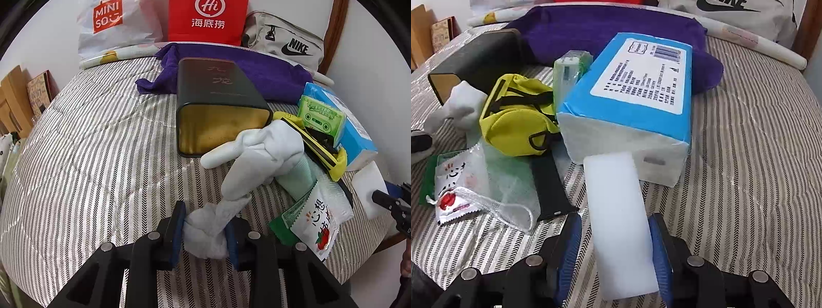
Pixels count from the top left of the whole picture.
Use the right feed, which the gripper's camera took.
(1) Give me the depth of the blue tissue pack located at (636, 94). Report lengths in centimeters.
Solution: Maybe 15 centimeters.
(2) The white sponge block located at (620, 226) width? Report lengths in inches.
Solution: Maybe 1 inch.
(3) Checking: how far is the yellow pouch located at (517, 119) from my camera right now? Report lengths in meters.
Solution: 0.15 meters from the camera.
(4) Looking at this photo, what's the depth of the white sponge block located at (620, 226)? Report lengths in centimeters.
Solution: It's about 11 centimeters away.
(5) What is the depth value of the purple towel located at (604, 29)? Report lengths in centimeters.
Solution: The camera is 36 centimeters from the purple towel located at (604, 29).
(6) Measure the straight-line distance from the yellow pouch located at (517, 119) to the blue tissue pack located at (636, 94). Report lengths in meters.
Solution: Best guess: 0.09 meters.
